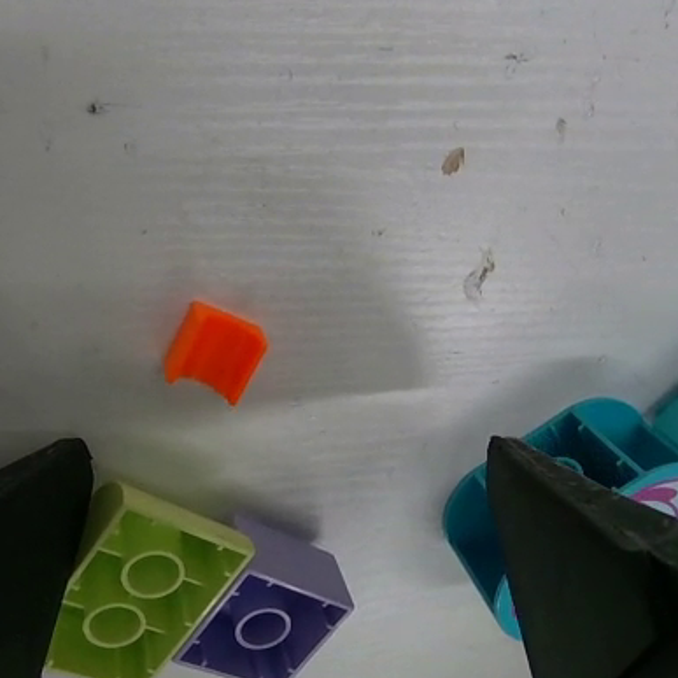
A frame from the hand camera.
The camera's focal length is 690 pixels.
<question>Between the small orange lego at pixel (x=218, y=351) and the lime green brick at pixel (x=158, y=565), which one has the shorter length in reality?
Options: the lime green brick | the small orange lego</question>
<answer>the small orange lego</answer>
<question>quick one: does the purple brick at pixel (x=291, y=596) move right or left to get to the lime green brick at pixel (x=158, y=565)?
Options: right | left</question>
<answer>left</answer>
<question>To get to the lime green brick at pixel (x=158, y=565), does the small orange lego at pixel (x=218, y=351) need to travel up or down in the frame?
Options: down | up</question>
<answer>down</answer>
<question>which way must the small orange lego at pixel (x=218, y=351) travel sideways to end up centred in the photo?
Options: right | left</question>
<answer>right</answer>
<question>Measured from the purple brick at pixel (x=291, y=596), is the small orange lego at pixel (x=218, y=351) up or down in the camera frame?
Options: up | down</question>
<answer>up</answer>
